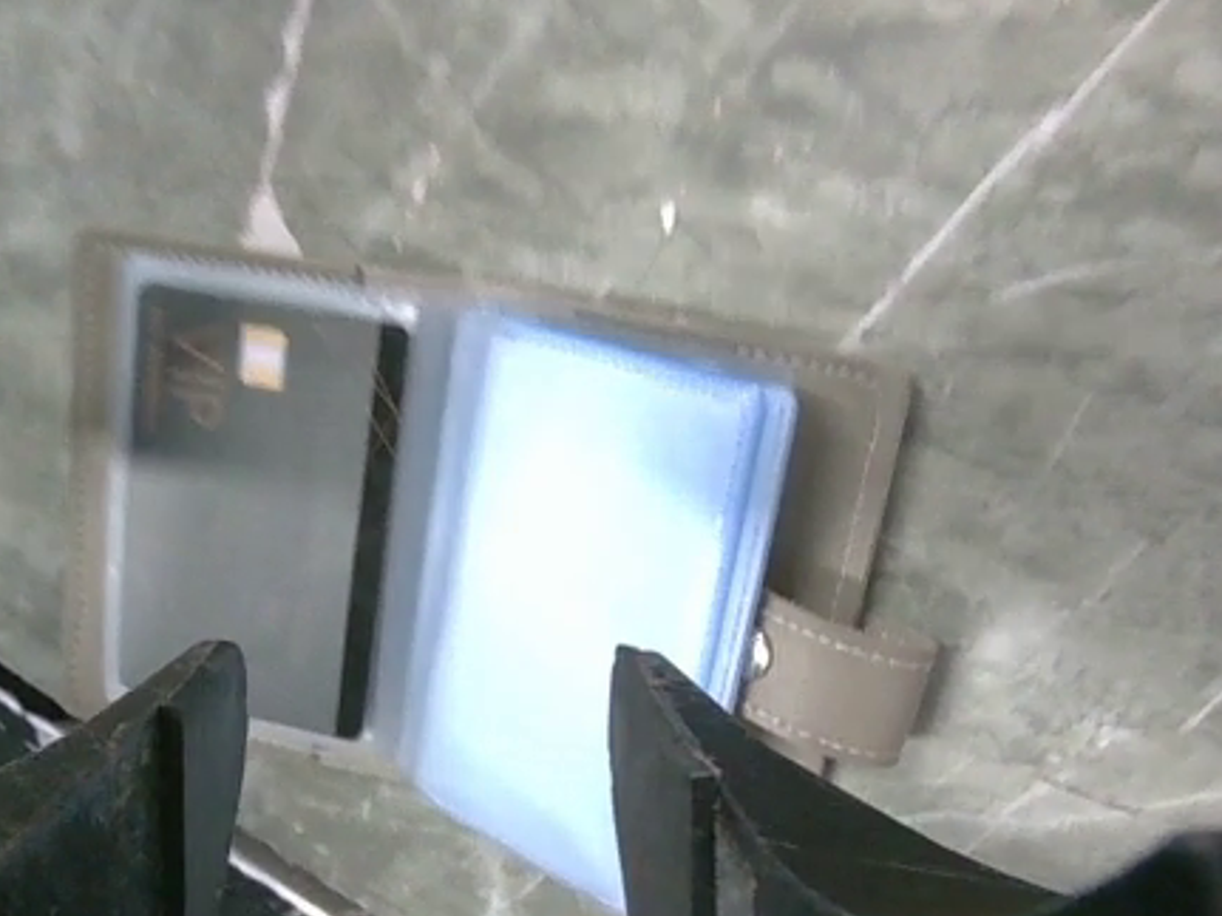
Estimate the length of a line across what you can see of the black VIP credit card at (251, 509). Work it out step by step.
Real size ≈ 5.3 cm
Edge pixels: (122, 495), (384, 524)
Size in pixels = √((384 - 122)² + (524 - 495)²) = 264 px
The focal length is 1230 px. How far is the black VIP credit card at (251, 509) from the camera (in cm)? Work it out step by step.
Distance from the camera = focal length · real size / size in pixels = 1230 · 5.3 / 264 = 24.7 cm
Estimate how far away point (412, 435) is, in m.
0.227
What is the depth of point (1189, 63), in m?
0.169
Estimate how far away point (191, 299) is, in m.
0.227
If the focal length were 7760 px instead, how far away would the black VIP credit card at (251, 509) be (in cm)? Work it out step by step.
Distance from the camera = focal length · real size / size in pixels = 7760 · 5.3 / 264 = 155.8 cm
